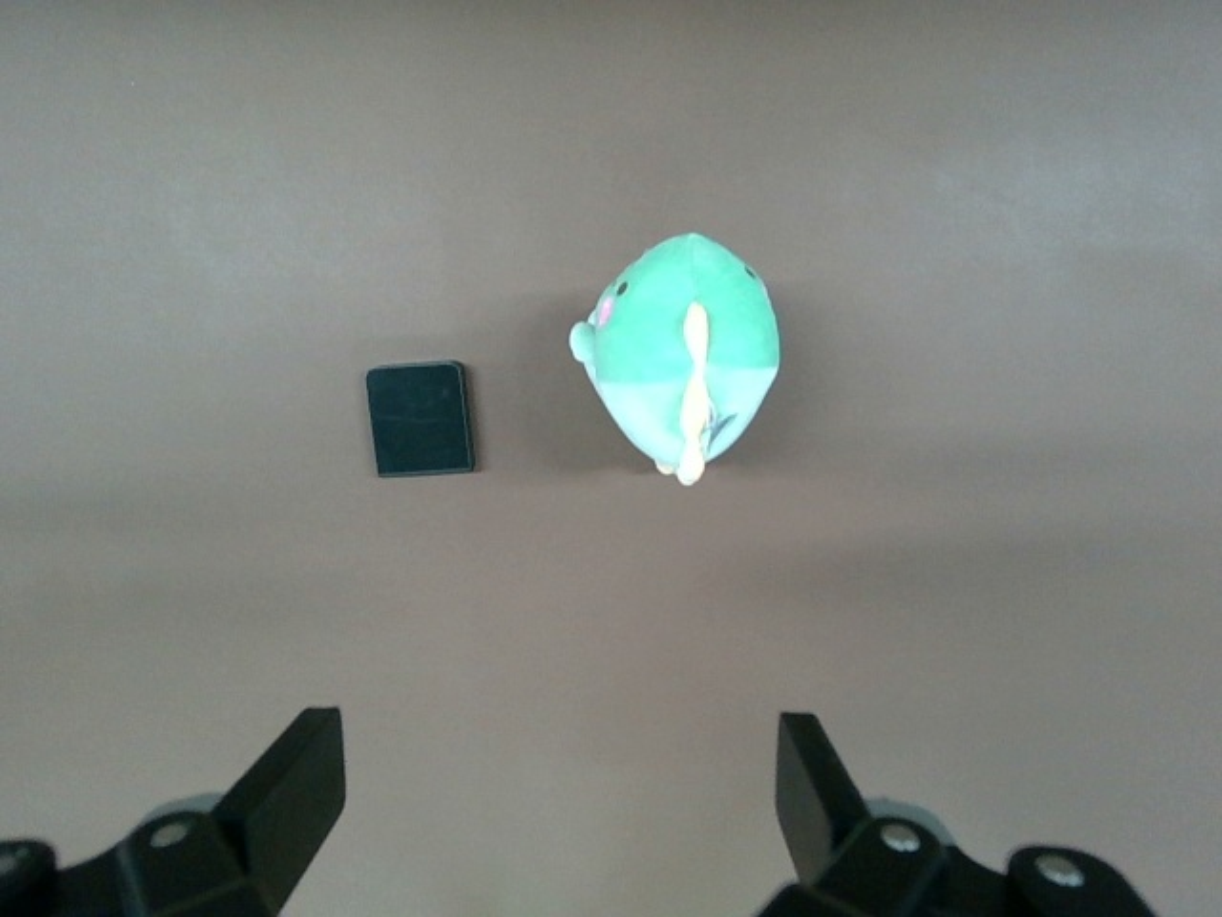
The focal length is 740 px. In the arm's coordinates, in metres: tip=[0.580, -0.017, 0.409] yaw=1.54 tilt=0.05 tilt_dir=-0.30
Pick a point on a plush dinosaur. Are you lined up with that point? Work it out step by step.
Plush dinosaur: at (676, 344)
Spot straight below the gripper: (603, 450)
Offset right in the image ≈ 0.042 m
Offset up in the image ≈ 0.081 m
Image right, in the arm's axes = (cos(yaw), sin(yaw)) = (cos(1.54), sin(1.54)) = (0.031, 1.000)
Image up, in the arm's axes = (-sin(yaw), cos(yaw)) = (-1.000, 0.031)
Move = offset right * image right + offset up * image up = 0.042 * (0.031, 1.000) + 0.081 * (-1.000, 0.031) = (-0.080, 0.045) m
New position = tip + move = (0.580, -0.017) + (-0.080, 0.045) = (0.500, 0.028) m
Distance to move = sqrt((-0.080)^2 + 0.045^2) = 0.092 m
Lined up (within 0.02 m)? 0.092 >= 0.02, so no
